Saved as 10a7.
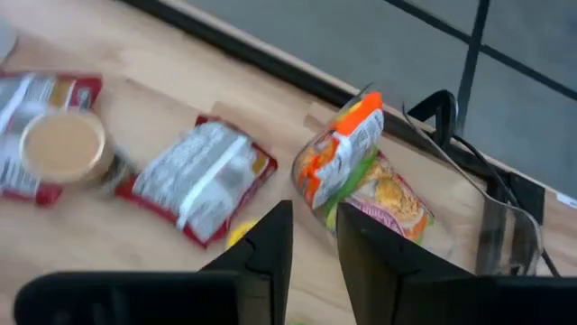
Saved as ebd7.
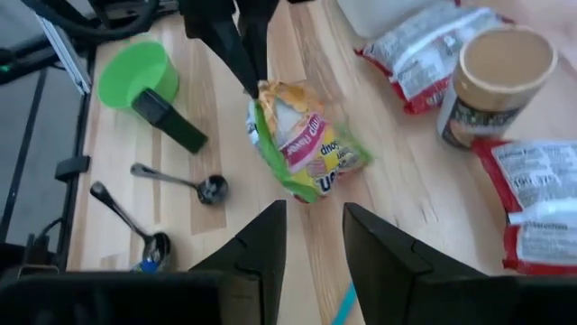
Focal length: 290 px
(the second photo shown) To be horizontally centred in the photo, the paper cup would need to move left.
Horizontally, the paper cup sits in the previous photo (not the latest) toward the left.
